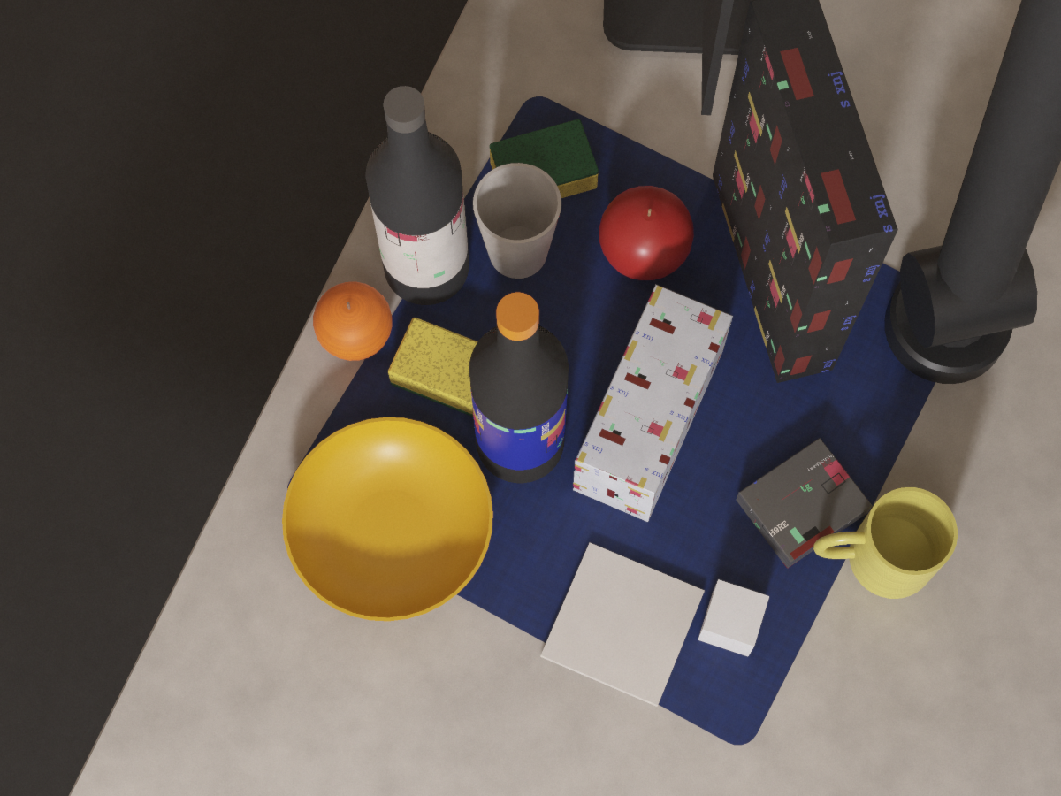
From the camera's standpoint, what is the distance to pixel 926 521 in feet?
4.91

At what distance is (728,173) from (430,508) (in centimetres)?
38.8

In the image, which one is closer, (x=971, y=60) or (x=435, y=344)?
(x=435, y=344)

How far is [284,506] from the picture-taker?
1488 mm

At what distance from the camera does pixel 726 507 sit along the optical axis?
1.53 metres

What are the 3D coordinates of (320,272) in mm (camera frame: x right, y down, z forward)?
(-278, -166, 2386)

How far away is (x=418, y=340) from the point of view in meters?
1.55

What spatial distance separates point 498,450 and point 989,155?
1.477ft

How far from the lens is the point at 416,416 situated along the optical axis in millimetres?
1559

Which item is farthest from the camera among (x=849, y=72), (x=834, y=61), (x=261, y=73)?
(x=261, y=73)

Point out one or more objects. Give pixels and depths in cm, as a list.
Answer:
- box (651, 402): 147.0 cm
- bottle (519, 394): 134.6 cm

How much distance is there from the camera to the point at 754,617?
145.8cm

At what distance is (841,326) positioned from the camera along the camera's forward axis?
4.809 ft

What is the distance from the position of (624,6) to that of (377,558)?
569 mm

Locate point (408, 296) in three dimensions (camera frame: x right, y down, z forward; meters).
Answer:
(-0.107, -0.089, 1.581)

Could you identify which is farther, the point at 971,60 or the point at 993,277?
the point at 971,60

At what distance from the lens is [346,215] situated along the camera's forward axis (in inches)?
94.99

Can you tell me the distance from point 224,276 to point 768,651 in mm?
1138
